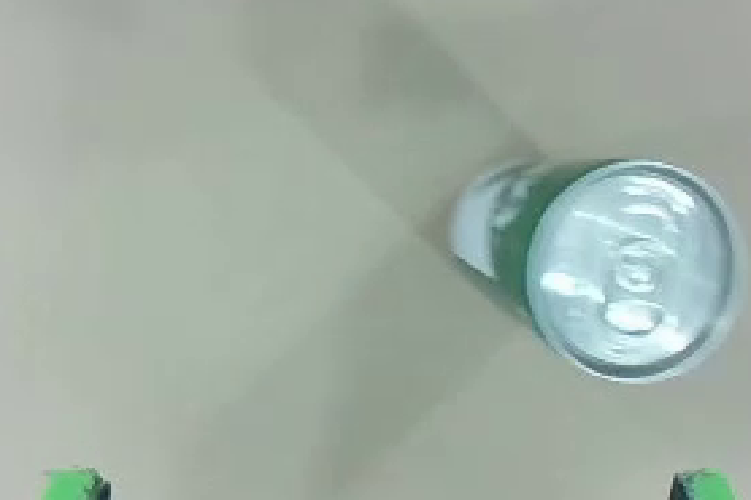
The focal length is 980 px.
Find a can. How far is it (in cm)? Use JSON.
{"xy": [614, 255], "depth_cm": 21.9}
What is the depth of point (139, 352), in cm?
34.4
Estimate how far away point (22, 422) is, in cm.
34.2
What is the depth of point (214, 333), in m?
0.346
